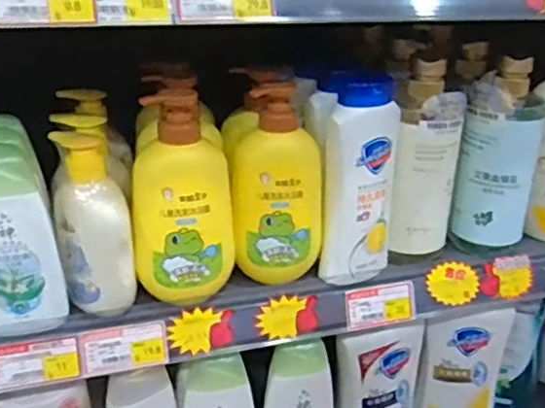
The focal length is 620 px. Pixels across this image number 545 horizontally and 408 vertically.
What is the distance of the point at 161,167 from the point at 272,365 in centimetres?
27.0

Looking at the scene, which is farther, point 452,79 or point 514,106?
point 452,79

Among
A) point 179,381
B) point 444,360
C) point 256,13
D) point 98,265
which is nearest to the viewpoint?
point 256,13

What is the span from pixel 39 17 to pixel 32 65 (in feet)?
1.039

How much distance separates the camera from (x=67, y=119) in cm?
56.5

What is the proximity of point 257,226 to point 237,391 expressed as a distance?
0.657 ft

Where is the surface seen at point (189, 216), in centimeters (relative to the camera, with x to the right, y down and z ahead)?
(-7.1, 1.0, 54.0)

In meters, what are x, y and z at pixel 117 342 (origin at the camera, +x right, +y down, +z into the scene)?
(-0.137, 0.123, 0.561)

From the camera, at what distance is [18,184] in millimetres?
488

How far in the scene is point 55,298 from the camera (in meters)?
0.541

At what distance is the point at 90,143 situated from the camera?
52.8 centimetres

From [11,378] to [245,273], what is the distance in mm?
223

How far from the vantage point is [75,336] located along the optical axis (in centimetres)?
55.2

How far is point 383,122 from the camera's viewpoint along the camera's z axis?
575mm

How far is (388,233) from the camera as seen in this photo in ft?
2.074

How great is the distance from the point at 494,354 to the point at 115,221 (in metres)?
0.510

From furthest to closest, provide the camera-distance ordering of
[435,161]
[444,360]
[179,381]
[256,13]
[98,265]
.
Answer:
[444,360], [179,381], [435,161], [98,265], [256,13]

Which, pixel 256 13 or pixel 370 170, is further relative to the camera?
pixel 370 170

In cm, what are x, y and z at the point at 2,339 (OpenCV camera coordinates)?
(-22.7, 11.4, 53.9)

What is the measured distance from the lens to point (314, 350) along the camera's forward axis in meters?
0.671

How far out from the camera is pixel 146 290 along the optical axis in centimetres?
57.7

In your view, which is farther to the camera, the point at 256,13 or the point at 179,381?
the point at 179,381

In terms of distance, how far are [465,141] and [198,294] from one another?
12.35 inches
